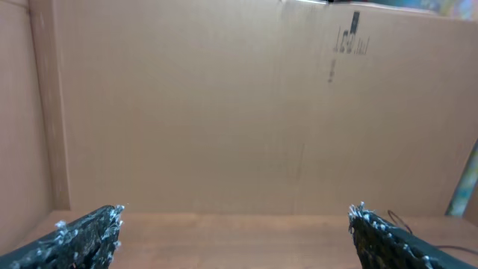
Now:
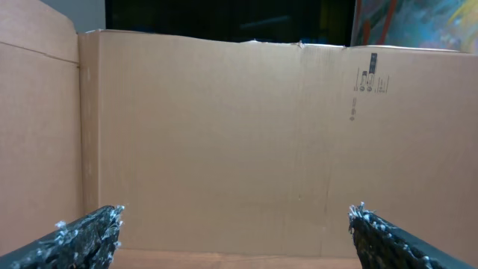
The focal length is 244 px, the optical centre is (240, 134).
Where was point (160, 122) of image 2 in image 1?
[129, 80]
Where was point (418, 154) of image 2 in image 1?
[390, 117]
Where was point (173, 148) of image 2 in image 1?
[145, 108]
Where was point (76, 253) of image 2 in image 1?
on the gripper
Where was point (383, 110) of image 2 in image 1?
[361, 72]
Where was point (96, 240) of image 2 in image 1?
on the gripper
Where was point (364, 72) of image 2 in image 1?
[345, 32]
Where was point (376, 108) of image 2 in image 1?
[354, 71]
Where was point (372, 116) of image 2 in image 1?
[350, 78]
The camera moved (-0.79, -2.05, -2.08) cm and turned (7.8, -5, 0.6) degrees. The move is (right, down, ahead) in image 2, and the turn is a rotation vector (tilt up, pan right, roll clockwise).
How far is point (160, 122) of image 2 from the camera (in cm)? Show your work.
Same point in image 1: (129, 80)
Lens distortion: small
Without the rotation = (129, 80) rotated by (-7.8, 5, -0.6) degrees = (155, 116)
Shift in y = 116 - 122 = -6 px, too small to triangulate
Depth by eye ≈ 81.6 cm
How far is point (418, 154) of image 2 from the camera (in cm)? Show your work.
Same point in image 1: (390, 117)
Lens distortion: small
Without the rotation = (390, 117) rotated by (-7.8, 5, -0.6) degrees = (421, 148)
Shift in y = 148 - 154 = -6 px, too small to triangulate
Depth by eye ≈ 83.3 cm
